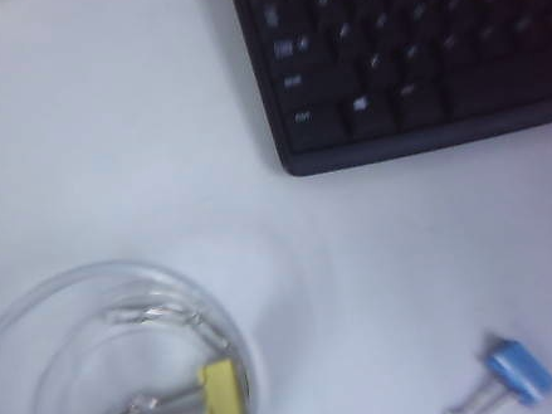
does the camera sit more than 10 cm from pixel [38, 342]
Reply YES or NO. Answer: YES
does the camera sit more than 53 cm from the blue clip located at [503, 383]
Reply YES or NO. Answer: NO
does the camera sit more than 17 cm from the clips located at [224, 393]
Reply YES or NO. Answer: YES
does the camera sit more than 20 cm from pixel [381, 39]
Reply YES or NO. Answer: YES
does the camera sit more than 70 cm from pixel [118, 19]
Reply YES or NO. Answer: NO
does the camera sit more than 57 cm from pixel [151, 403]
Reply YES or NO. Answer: NO
